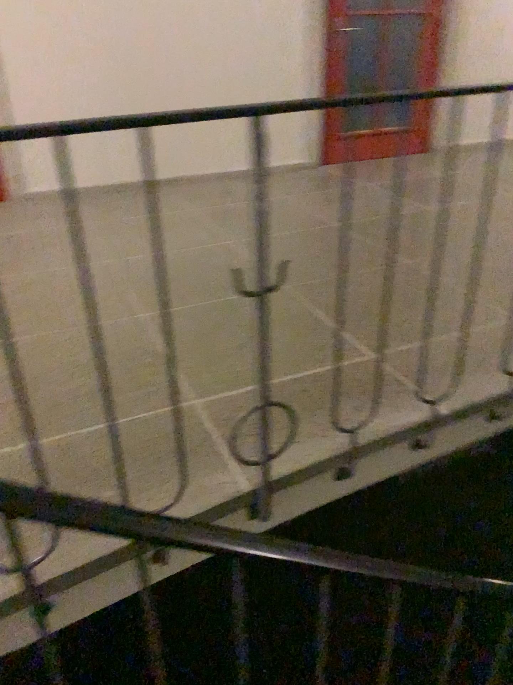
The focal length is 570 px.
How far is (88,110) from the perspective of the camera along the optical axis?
12.4ft

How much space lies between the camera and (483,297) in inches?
95.0

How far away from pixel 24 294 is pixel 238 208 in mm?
1454

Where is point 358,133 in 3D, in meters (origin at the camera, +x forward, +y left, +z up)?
(4.55, -0.82, 1.61)

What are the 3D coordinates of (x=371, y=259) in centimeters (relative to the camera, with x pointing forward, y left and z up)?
(285, -58, 38)

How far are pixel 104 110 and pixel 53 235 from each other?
97cm

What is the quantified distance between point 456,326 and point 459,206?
5.43ft

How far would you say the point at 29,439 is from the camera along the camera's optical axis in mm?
1694

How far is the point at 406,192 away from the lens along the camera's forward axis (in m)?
3.85

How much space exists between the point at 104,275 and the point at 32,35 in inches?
74.8

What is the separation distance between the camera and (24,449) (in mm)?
1652

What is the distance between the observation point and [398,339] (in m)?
2.12

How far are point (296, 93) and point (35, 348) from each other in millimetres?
2890

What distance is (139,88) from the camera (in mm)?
3822

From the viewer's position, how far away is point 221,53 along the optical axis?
3.98m

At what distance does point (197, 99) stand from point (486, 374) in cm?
300

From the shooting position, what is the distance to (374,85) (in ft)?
14.1

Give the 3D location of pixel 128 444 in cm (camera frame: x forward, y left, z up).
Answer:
(159, 36, -31)
